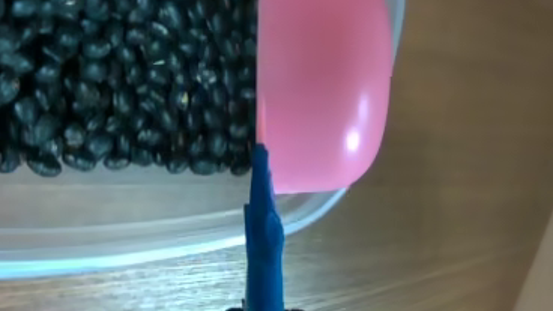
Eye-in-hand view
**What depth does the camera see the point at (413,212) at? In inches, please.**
14.0 inches.

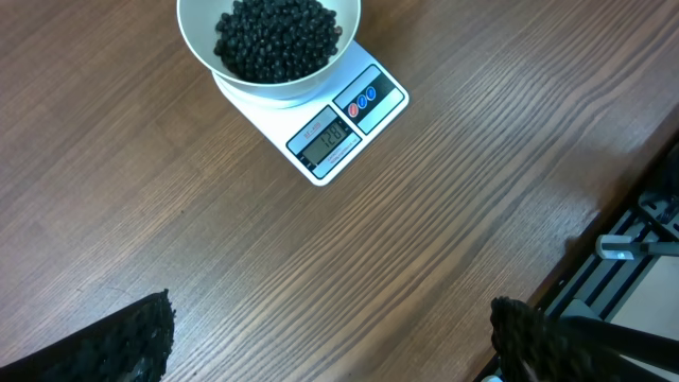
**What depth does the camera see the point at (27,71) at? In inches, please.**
15.5 inches.

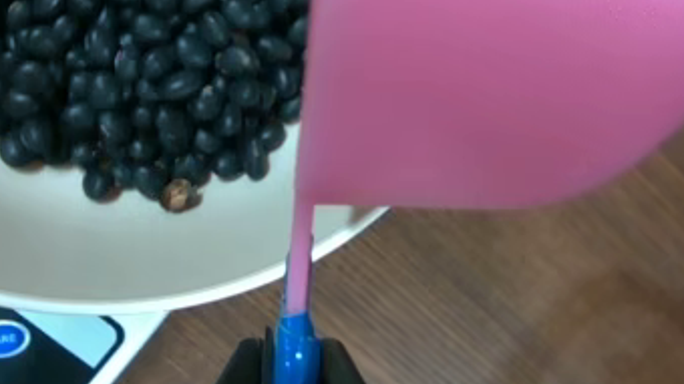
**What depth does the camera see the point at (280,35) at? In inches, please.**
7.2 inches.

